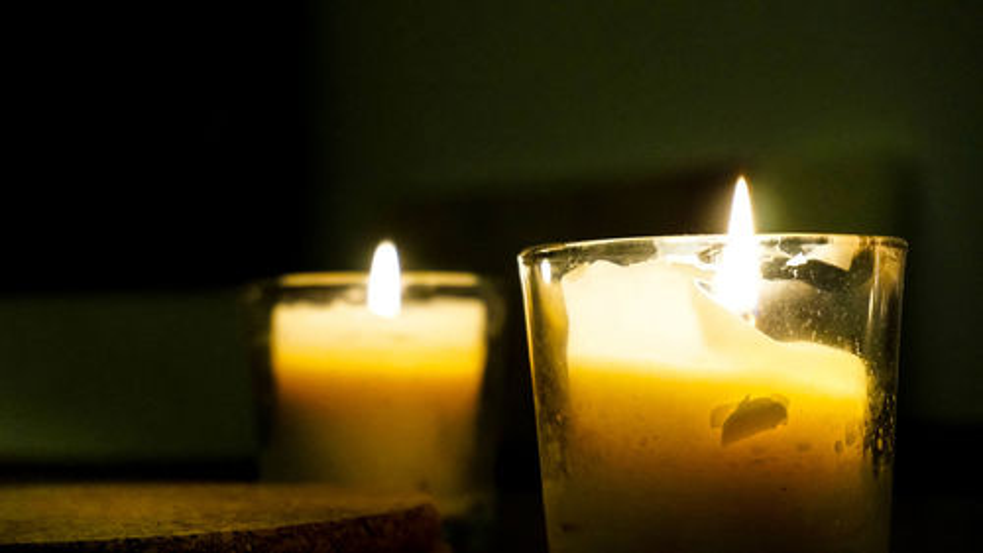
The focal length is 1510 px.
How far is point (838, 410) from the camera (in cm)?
24.5
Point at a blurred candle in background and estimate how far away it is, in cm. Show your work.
Pixel: (378, 380)
Edges: (380, 245), (398, 491)
Apparent span = sqrt((398 - 380)**2 + (491 - 245)**2) = 247 px
Actual span ~ 5.8 cm
Distance = focal length * actual span / apparent span = 1510 * 5.8 / 247 = 35.5 cm
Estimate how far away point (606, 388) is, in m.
0.250
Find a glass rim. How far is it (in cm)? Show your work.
Pixel: (710, 241)
Edges: (518, 256), (907, 241)
Apparent span = sqrt((907 - 518)**2 + (256 - 241)**2) = 389 px
Actual span ~ 6.8 cm
Distance = focal length * actual span / apparent span = 1510 * 6.8 / 389 = 26.4 cm
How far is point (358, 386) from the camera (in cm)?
35.1
